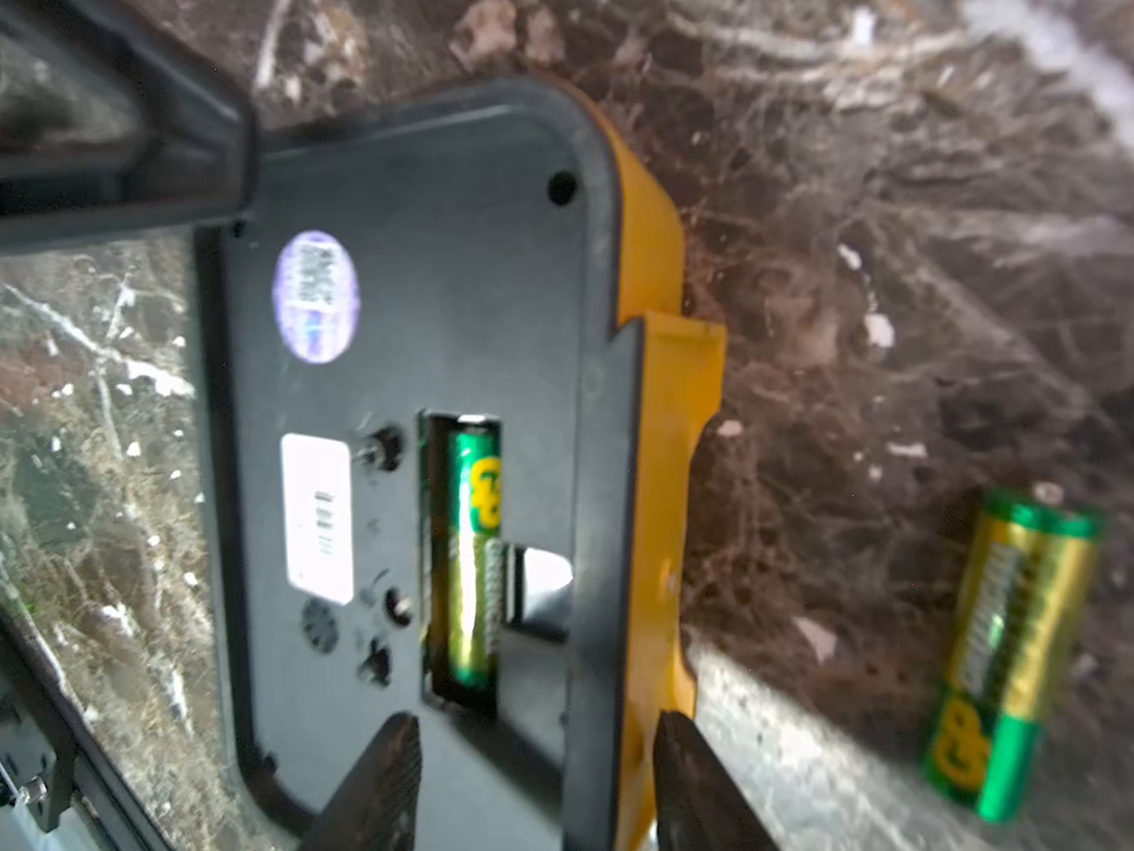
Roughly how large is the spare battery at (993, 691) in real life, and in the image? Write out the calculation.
Physical size ≈ 4.6 cm
Edges: (961, 804), (1048, 505)
Size in the image = √((1048 − 961)² + (804 − 505)²) = 311 px
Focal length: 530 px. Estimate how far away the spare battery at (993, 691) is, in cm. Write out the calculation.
Distance = focal length × physical size ÷ size in the image = 530 × 4.6 ÷ 311 = 7.8 cm
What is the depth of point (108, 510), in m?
0.232
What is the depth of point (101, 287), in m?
0.210
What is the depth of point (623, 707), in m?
0.078
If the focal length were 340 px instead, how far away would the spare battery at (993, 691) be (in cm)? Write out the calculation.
Distance = focal length × physical size ÷ size in the image = 340 × 4.6 ÷ 311 = 5.0 cm
